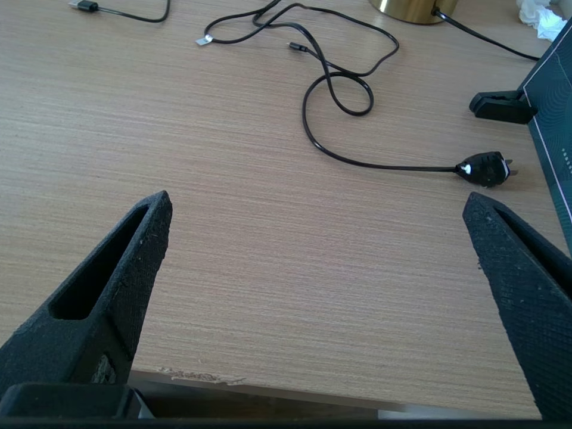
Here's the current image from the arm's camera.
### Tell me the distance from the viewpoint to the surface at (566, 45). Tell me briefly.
That's 14.1 inches.

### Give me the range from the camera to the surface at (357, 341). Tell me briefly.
Close to 10.3 inches.

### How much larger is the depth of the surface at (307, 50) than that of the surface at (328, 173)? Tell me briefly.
Roughly 3.4 inches.

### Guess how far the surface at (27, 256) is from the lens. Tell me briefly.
The surface at (27, 256) sits about 10.6 inches away.

